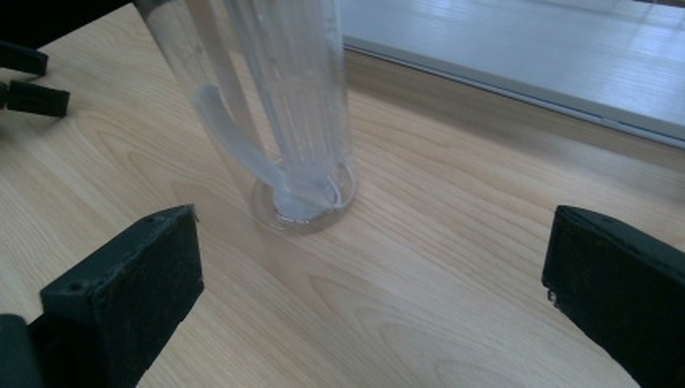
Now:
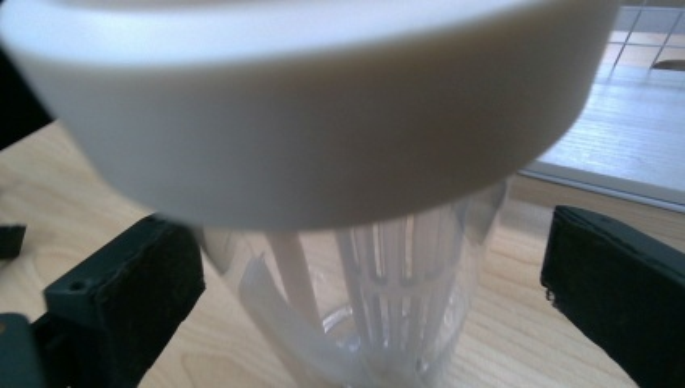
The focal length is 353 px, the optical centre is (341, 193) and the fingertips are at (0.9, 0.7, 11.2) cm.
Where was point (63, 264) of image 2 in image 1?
[97, 125]
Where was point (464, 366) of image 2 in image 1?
[364, 202]
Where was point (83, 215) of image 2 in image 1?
[112, 92]
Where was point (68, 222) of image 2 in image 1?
[101, 96]
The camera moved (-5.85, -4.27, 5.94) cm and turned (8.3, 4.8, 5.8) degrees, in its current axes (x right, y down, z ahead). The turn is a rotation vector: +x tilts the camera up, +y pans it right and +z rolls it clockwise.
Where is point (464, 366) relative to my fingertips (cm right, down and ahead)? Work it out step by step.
Same point in image 1: (364, 202)
Lens distortion: small
With the camera's turn undone = (364, 202) rotated by (-8.3, -4.8, -5.8) degrees = (338, 253)
Disparity in x = 338 - 464 = -126 px
Pixels from centre = 338 - 341 = -3 px
Depth = (focal length * move right - pixels from centre * move ahead) / disparity = (353 * (-5.85) - (-3) * 5.94) / (-126) = (-2065.05 - (-17.82)) / (-126) = -2047.23 / (-126) = 16.2 cm
Right of the camera = (x - centre x) * depth / focal length = (464 - 341) * 16.2 / 353 = 5.6 cm
Down from the camera = (y - centre y) * depth / focal length = (366 - 193) * 16.2 / 353 = 7.9 cm
Offset = (right, down, depth) - fingertips = (5.6, 7.9, 16.2) - (0.9, 0.7, 11.2) = (4.7, 7.2, 5.0) cm
Is that point where the fingertips would close? no
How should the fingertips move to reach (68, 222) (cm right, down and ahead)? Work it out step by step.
Same point in image 1: (101, 96)
Lens distortion: small
With the camera's turn undone = (101, 96) rotated by (-8.3, -4.8, -5.8) degrees = (55, 172)
Disparity in y = 172 - 222 = -50 px
Pixels from centre = 172 - 193 = -21 px
Depth = (focal length * move down - pixels from centre * move ahead) / disparity = (353 * (-4.27) - (-21) * 5.94) / (-50) = (-1507.31 - (-124.74)) / (-50) = -1382.57 / (-50) = 27.7 cm
Right of the camera ≈ -21.7 cm
Down from the camera ≈ 2.3 cm
Offset = (right, down, depth) - fingertips = (-21.7, 2.3, 27.7) - (0.9, 0.7, 11.2) = (-22.6, 1.6, 16.5) cm
Is that point where the fingertips would close? no
